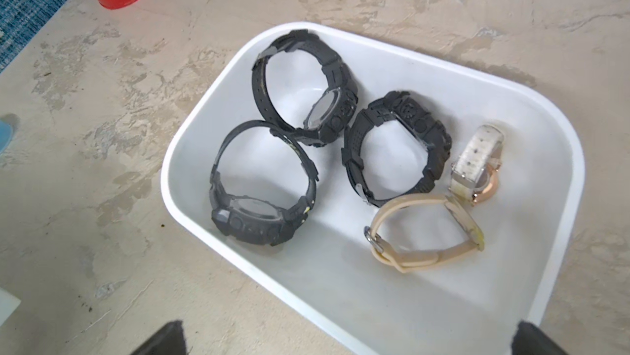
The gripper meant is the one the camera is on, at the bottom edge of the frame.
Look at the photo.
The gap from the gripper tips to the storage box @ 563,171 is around 0.152m.
